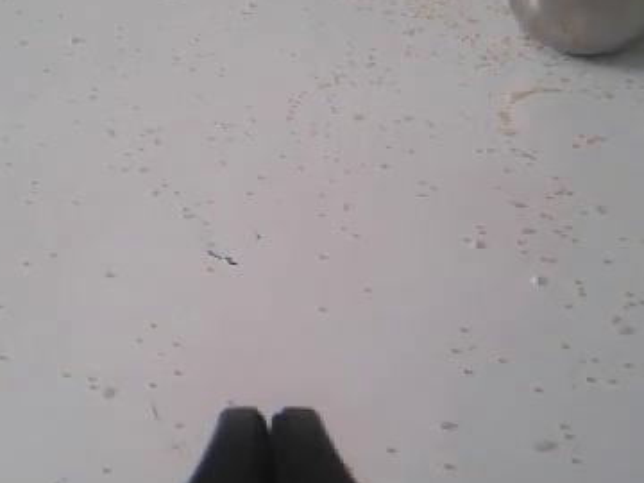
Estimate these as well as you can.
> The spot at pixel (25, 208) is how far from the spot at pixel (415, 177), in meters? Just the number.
0.159
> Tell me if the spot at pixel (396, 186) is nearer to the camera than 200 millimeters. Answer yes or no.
No
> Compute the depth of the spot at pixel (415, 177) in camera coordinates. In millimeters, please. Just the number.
355
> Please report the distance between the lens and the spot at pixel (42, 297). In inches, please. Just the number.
12.5
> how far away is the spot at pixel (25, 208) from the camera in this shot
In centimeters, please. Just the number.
35.3
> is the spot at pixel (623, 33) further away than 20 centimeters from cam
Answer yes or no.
Yes
